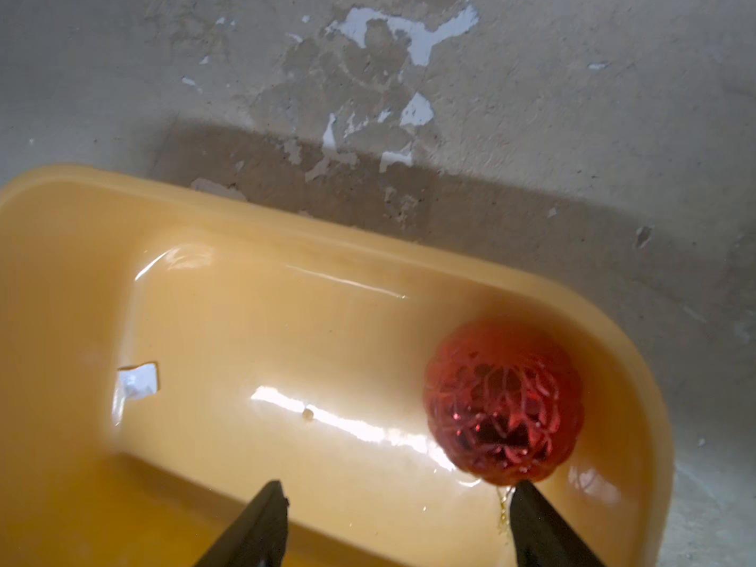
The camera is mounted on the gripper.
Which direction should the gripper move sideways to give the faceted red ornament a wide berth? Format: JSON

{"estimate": "left"}

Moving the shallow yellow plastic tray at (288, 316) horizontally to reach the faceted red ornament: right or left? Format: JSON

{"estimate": "right"}

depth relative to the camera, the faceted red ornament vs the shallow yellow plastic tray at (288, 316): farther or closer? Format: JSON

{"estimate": "closer"}

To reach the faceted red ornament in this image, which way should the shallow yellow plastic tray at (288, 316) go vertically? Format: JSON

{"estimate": "down"}

